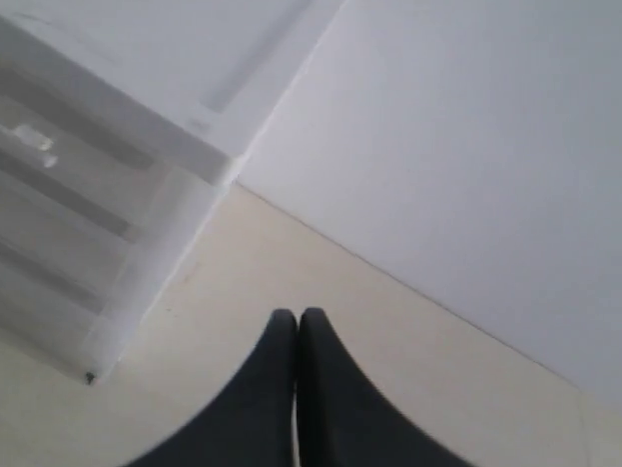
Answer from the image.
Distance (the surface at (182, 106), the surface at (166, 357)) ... 24.8cm
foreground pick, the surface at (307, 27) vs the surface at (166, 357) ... the surface at (307, 27)
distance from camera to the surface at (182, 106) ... 20.4cm
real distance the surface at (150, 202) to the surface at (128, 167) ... 2.0cm
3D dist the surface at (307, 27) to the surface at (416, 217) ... 25.5cm
